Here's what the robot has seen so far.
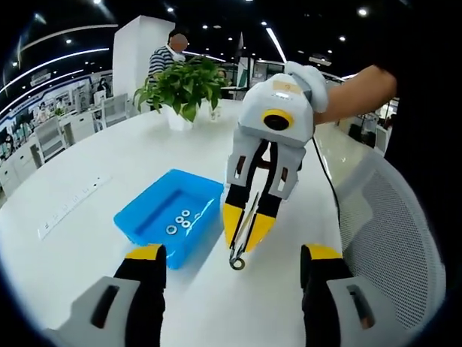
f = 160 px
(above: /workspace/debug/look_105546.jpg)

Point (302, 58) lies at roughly four hundred twenty-five centimetres from the camera.
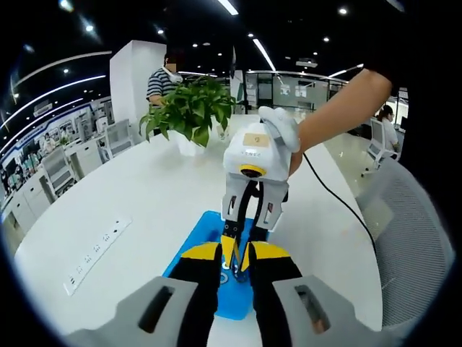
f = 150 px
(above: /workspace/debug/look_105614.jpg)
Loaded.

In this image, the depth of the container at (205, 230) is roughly twenty-seven centimetres.
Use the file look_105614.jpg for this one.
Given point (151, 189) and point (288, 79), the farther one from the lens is point (288, 79).
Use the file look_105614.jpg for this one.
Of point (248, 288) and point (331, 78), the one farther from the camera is point (331, 78).
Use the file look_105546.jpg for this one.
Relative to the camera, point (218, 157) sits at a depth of forty-eight centimetres.
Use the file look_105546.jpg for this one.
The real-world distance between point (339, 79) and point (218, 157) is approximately six hundred seventy-seven centimetres.
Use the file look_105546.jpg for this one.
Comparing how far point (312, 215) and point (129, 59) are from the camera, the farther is point (129, 59).
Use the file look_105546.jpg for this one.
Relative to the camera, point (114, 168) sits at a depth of thirty-nine centimetres.
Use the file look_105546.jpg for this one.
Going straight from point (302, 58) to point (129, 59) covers five hundred forty-seven centimetres.
